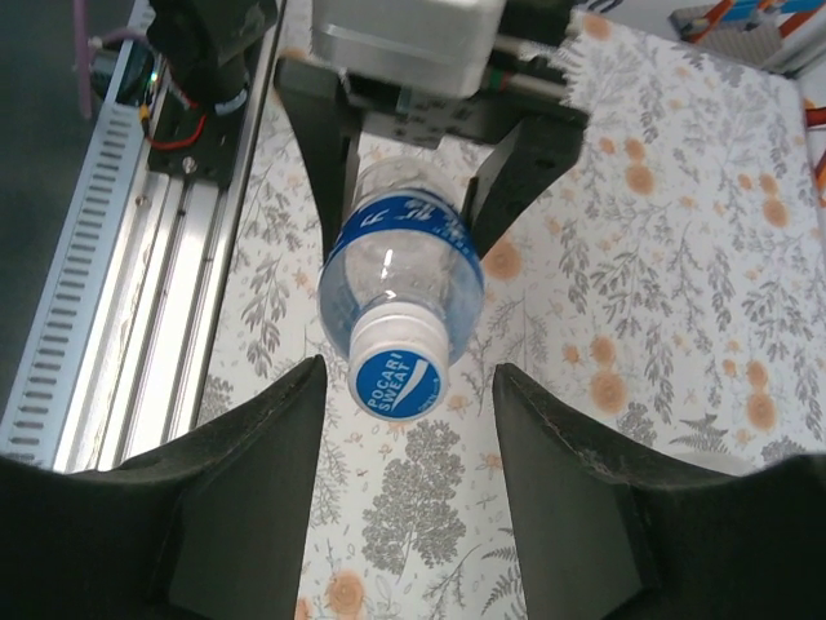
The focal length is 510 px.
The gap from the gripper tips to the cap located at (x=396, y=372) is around 0.2 inches.
